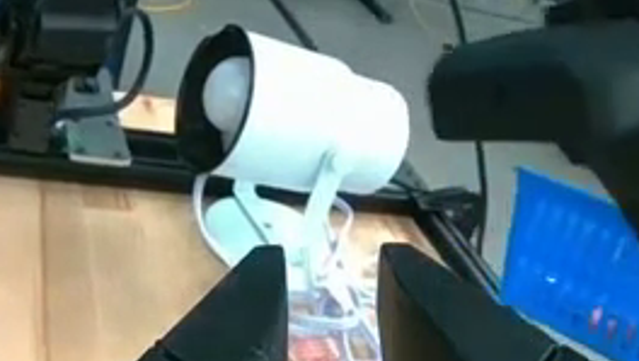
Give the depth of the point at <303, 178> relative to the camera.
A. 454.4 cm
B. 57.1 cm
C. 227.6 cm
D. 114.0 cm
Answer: B
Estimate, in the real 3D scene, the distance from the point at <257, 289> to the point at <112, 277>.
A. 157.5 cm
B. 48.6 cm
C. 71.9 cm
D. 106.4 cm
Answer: B
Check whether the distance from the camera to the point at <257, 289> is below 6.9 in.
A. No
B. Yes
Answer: B
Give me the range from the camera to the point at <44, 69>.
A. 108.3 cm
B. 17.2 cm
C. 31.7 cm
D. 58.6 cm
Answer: D
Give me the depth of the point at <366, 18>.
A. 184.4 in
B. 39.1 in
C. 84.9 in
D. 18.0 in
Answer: A
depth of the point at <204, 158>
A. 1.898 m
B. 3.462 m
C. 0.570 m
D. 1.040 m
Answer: C
